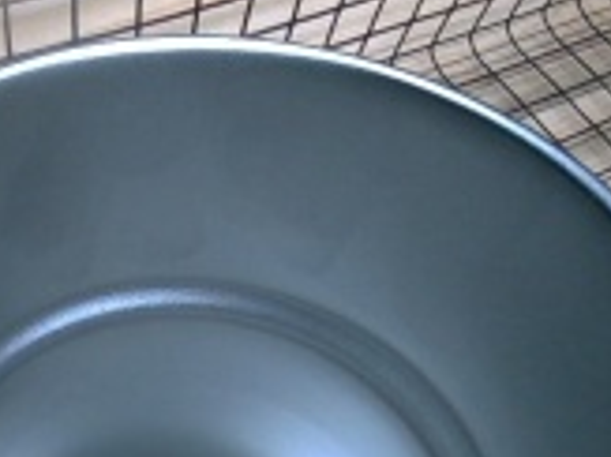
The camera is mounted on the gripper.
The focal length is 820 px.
How much further from the lens than the point at column 391, row 140 is the plain steel cup located at column 241, row 406 in meters?
=> 0.026 m
What's the camera depth reading for the point at column 507, row 402 in meters?
=> 0.096 m
what depth is the point at column 219, row 196 at
(Unit: meters)
=> 0.099 m
